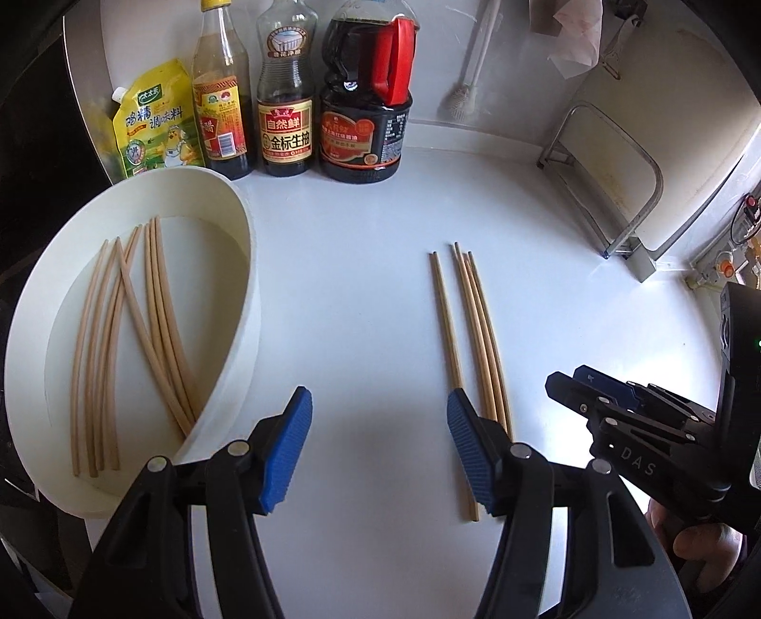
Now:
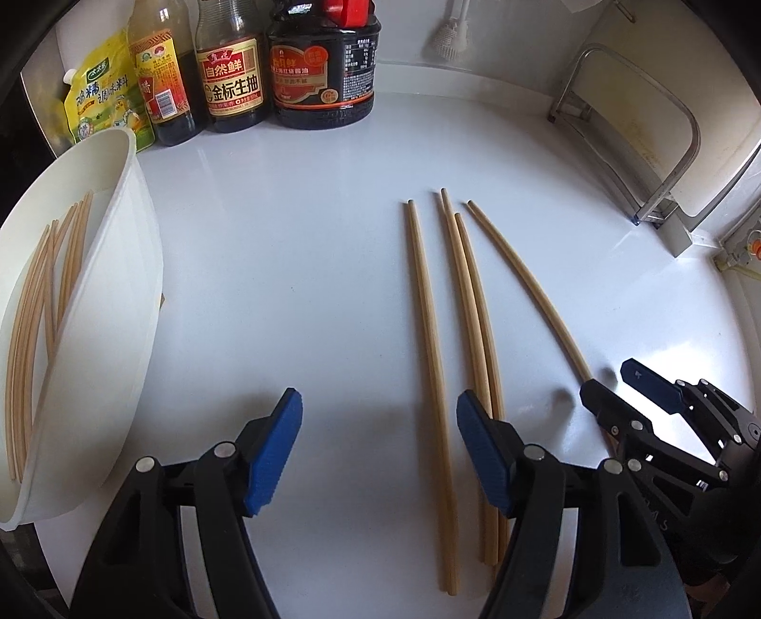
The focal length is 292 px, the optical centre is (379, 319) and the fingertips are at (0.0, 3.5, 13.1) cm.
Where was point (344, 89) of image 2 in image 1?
[382, 154]
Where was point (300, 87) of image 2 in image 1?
[349, 150]
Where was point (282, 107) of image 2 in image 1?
[329, 162]
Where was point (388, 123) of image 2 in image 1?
[412, 180]
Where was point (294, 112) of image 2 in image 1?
[339, 168]
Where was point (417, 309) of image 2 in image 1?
[444, 344]
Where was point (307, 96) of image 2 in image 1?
[353, 158]
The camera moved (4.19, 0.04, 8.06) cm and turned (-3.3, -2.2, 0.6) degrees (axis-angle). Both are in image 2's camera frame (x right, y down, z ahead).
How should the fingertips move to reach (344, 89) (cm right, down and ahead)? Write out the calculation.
Same point in image 1: (382, 154)
Lens distortion: too large to triangulate
Estimated depth ≈ 19.0 cm
Right of the camera ≈ -3.0 cm
Down from the camera ≈ -19.5 cm
Offset = (right, down, depth) - fingertips = (-3.0, -19.5, 19.0) - (0.0, 3.5, 13.1) = (-3.0, -23.0, 5.9) cm
Is that point where the fingertips would close? no
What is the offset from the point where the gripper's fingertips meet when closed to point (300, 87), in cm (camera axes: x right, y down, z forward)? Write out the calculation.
Same point in image 1: (349, 150)
Lens distortion: too large to triangulate
Estimated depth ≈ 18.0 cm
Right of the camera ≈ -6.6 cm
Down from the camera ≈ -19.3 cm
Offset = (right, down, depth) - fingertips = (-6.6, -19.3, 18.0) - (0.0, 3.5, 13.1) = (-6.6, -22.8, 4.9) cm
Is that point where the fingertips would close? no
